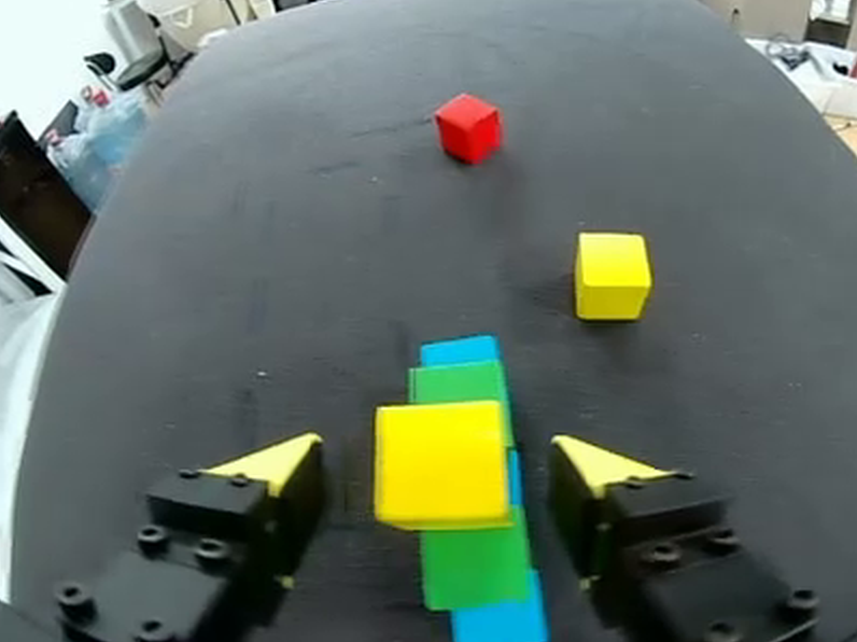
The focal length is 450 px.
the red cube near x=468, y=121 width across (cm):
4.1
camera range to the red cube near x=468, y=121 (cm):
27.2
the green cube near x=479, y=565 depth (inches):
4.3
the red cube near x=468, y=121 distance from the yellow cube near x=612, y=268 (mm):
135
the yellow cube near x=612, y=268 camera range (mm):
194
